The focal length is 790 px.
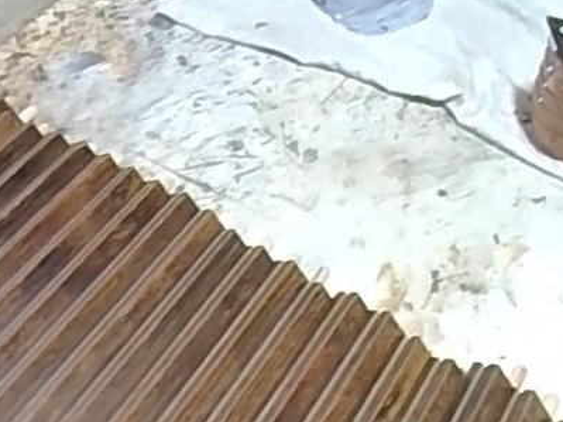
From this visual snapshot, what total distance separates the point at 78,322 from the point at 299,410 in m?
0.125

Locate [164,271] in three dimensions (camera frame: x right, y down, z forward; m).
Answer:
(-0.064, 0.033, 0.432)

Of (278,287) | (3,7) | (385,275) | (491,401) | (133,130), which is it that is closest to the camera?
(491,401)

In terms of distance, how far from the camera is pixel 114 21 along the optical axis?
2.140ft

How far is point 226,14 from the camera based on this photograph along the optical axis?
64.8 cm

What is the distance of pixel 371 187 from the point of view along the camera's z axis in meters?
0.537

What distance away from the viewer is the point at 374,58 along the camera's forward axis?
0.603 meters

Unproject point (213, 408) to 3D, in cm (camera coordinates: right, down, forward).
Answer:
(-3.3, 9.5, 38.4)

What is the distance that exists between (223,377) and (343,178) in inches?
7.71

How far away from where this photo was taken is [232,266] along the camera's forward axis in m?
0.436

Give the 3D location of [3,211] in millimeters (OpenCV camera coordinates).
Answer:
(-164, 0, 461)

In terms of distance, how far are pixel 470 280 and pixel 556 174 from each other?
0.109 m

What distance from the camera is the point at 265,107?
58.7cm

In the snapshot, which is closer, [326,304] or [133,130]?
[326,304]

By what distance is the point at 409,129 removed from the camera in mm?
571

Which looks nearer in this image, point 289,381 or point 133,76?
point 289,381

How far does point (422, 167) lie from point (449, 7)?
6.66 inches

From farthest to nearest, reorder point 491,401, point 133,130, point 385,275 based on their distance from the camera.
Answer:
point 133,130, point 385,275, point 491,401

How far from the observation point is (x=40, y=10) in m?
0.671

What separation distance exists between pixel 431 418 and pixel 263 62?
32.9 cm

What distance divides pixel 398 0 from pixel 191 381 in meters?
0.365

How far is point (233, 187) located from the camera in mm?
539

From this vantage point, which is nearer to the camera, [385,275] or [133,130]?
[385,275]
